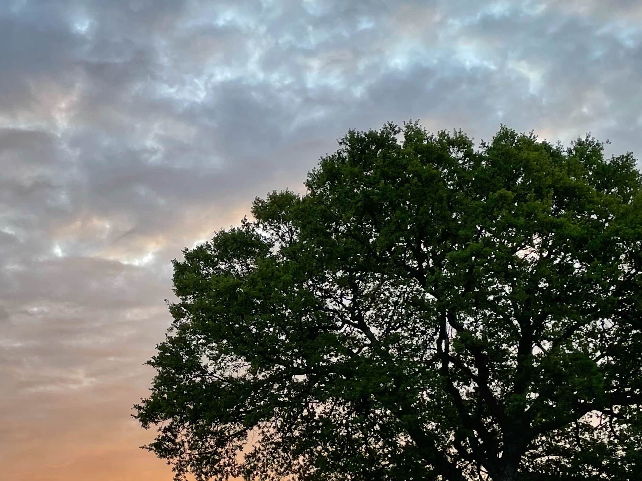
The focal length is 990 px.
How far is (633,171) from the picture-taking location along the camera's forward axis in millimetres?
25829

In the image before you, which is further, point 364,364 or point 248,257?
point 248,257

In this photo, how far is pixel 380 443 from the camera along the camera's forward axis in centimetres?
2372

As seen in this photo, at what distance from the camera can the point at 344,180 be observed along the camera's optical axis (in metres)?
25.3

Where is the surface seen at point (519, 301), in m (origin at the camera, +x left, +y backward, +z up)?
(-4.27, -21.97, -1.37)

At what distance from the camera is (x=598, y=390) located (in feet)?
69.7

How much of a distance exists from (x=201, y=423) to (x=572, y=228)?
1027 centimetres

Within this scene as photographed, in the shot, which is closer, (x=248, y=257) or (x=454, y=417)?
(x=454, y=417)

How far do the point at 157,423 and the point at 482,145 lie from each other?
436 inches

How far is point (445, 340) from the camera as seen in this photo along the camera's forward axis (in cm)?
2378

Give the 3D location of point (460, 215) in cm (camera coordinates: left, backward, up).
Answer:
(-319, -2362, 53)

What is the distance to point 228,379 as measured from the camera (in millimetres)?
24772

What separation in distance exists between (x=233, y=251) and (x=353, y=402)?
6317mm

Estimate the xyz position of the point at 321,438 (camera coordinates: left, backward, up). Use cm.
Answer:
(-3, -2379, -484)

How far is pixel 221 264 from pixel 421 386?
7685mm

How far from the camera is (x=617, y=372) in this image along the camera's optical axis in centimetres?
2310

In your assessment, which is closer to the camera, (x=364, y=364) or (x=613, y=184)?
(x=364, y=364)

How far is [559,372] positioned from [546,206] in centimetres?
377

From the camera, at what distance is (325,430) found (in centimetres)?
2377

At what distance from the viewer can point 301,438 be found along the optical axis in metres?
24.4

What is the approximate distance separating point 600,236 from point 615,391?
3703mm
